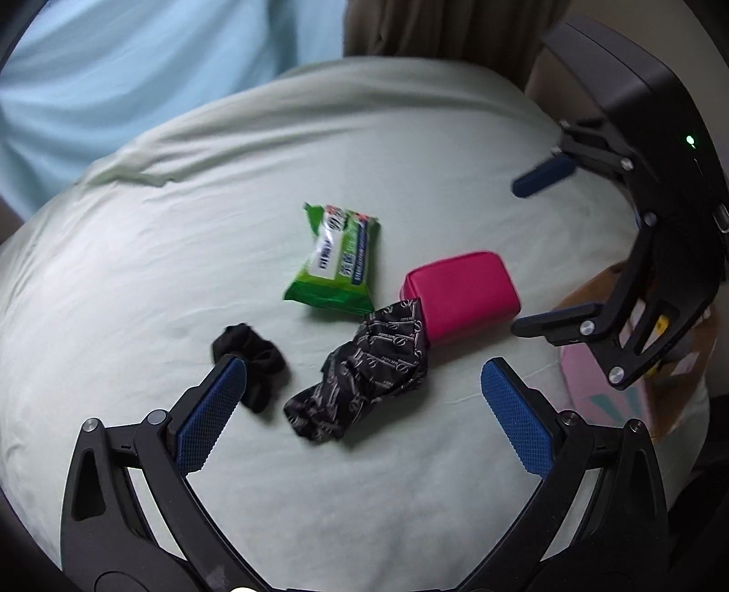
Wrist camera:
Q1. pixel (489, 391) vs pixel (183, 243), which is further away
Tell me briefly.
A1. Pixel (183, 243), I'd say.

Q2. depth of pixel (336, 176) relative to pixel (310, 277), how much more
No need to be exact. Tell me briefly.
A2. About 4 in.

Q3. Estimate the camera's range to pixel (238, 369). No need to be exact. Tell me briefly.
A3. Roughly 4 in.

Q4. Tell me how far it is between pixel (238, 369) and pixel (485, 449). No need to be exact. Tell me briefly.
A4. Straight line: 8 in.

Q5. What distance separates pixel (485, 449) from the camera? No need to be exact. Tell me briefly.
A5. The depth is 8 in.

Q6. Could you estimate how far pixel (234, 143) is from the camera? No need to be exact. Tell me briefly.
A6. Maybe 13 in.

Q7. How far is pixel (310, 277) located from pixel (336, 176)? No need to be exact. Tell me briefly.
A7. It comes to 6 in.

